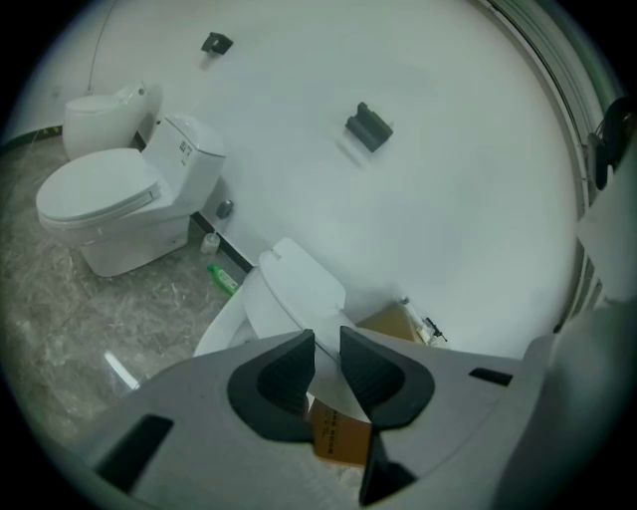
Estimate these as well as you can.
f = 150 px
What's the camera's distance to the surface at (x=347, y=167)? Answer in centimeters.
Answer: It's 59.8 centimeters away.
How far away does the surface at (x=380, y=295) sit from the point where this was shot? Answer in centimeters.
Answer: Its depth is about 85.6 centimeters.
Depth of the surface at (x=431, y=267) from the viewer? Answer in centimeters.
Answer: It's 72.4 centimeters away.
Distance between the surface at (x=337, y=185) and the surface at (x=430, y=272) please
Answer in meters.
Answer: The distance is about 0.677 meters.
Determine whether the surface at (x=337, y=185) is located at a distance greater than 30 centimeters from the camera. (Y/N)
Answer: Y
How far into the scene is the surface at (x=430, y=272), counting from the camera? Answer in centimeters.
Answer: It's about 73.8 centimeters away.
